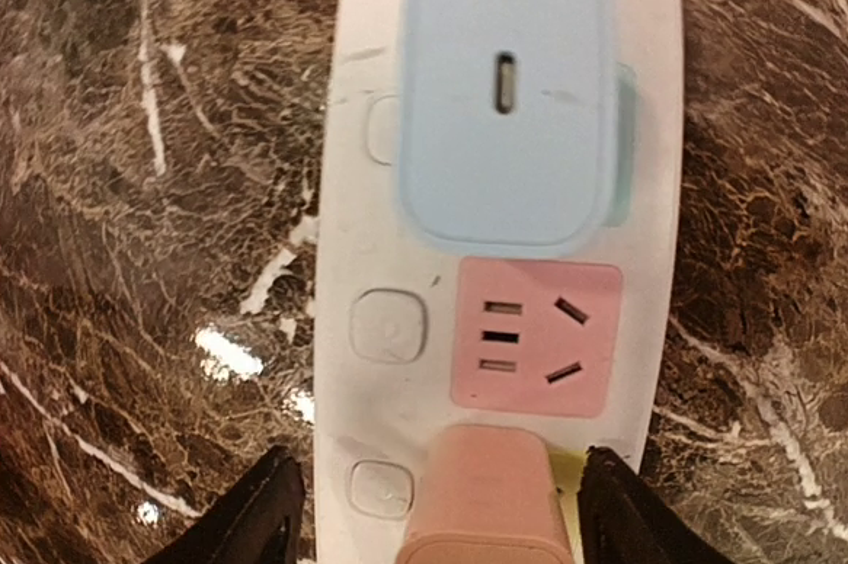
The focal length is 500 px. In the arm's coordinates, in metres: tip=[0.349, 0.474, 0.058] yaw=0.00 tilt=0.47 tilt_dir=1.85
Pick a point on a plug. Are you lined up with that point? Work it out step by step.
Plug: at (477, 497)
Where the gripper would land: (443, 475)
Error right in the image ≈ 0.009 m
Error up in the image ≈ 0.008 m (as if seen from straight overhead; perspective puts the point's pixel below the landing spot)
Image right, in the arm's axes = (cos(yaw), sin(yaw)) = (cos(0.00), sin(0.00)) = (1.000, 0.000)
Image up, in the arm's axes = (-sin(yaw), cos(yaw)) = (0.000, 1.000)
Move = error right × image right + error up × image up = 0.009 × (1.000, 0.000) + 0.008 × (0.000, 1.000) = (0.009, 0.008) m
Target = tip + move = (0.349, 0.474) + (0.009, 0.008) = (0.358, 0.482) m
Length of the move = √(0.009² + 0.008²) = 0.012 m
Lined up (within 0.02 m)? 0.012 < 0.02, so yes
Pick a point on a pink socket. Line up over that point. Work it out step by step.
Pink socket: at (534, 337)
Where the gripper would land: (443, 475)
Error right in the image ≈ 0.018 m
Error up in the image ≈ 0.028 m
Image right, in the arm's axes = (cos(yaw), sin(yaw)) = (cos(0.00), sin(0.00)) = (1.000, 0.000)
Image up, in the arm's axes = (-sin(yaw), cos(yaw)) = (0.000, 1.000)
Move = error right × image right + error up × image up = 0.018 × (1.000, 0.000) + 0.028 × (0.000, 1.000) = (0.018, 0.028) m
Target = tip + move = (0.349, 0.474) + (0.018, 0.028) = (0.367, 0.502) m
Length of the move = √(0.018² + 0.028²) = 0.033 m
Lined up to begin with (within 0.02 m)? 0.033 ≥ 0.02, so no
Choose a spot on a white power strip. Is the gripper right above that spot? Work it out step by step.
White power strip: at (361, 163)
Where the gripper would land: (443, 475)
Error right in the image ≈ -0.019 m
Error up in the image ≈ 0.065 m
Image right, in the arm's axes = (cos(yaw), sin(yaw)) = (cos(0.00), sin(0.00)) = (1.000, 0.000)
Image up, in the arm's axes = (-sin(yaw), cos(yaw)) = (0.000, 1.000)
Move = error right × image right + error up × image up = -0.019 × (1.000, 0.000) + 0.065 × (0.000, 1.000) = (-0.019, 0.065) m
Target = tip + move = (0.349, 0.474) + (-0.019, 0.065) = (0.330, 0.539) m
Length of the move = √((-0.019)² + 0.065²) = 0.068 m
Lined up (within 0.02 m)? 0.068 ≥ 0.02, so no
